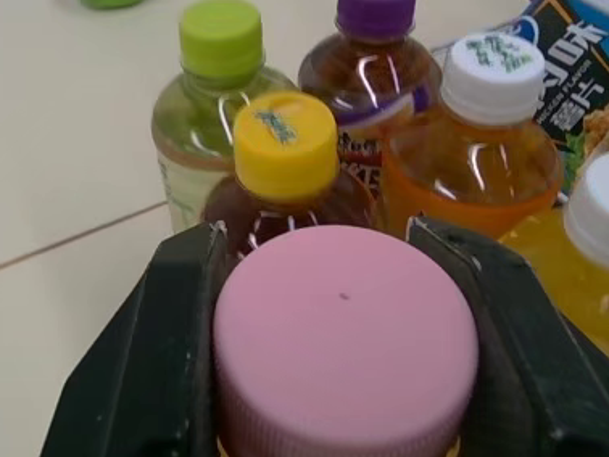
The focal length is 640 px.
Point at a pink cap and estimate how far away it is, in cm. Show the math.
Location: (345, 333)
Opposite edges: (218, 373), (474, 373)
Apparent size = 474 - 218 = 256 px
Actual size ≈ 2.8 cm
Distance from the camera = focal length * actual size / apparent size = 640 * 2.8 / 256 = 7.0 cm
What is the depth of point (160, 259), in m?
0.080
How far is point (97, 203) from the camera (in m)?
0.374
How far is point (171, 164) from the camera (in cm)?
24.6
